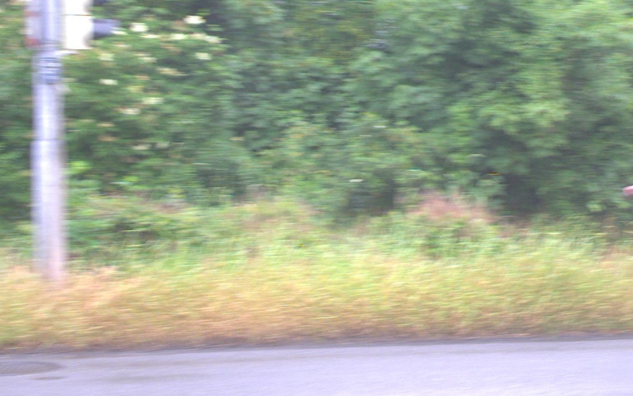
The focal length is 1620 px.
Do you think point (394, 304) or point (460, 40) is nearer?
point (394, 304)

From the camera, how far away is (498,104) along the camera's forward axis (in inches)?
787

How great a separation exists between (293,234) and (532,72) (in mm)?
6937

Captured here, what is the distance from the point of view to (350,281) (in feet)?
43.2

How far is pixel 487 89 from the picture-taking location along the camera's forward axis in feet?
67.7

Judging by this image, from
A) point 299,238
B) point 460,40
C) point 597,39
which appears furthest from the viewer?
point 460,40

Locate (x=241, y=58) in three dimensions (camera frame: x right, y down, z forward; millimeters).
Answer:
(-1106, -2040, 23855)

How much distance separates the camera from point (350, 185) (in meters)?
21.0

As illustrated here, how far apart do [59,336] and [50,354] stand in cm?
20

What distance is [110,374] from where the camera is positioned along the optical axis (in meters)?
11.9

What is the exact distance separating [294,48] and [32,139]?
4.08 metres

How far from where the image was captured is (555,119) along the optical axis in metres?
18.9

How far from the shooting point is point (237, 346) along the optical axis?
500 inches

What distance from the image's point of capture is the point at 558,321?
44.1 feet

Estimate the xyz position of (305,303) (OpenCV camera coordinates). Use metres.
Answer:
(-0.09, 0.83, 12.96)

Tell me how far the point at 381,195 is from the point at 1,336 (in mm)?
8728

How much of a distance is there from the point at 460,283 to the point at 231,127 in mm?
10818

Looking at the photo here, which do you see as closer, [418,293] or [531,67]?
[418,293]

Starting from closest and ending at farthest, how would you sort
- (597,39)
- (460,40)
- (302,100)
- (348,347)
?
1. (348,347)
2. (597,39)
3. (460,40)
4. (302,100)

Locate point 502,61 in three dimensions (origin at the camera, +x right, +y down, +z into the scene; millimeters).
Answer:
(2337, -1701, 20279)

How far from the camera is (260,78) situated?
74.3ft

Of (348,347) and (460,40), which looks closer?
(348,347)

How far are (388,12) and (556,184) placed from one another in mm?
4381
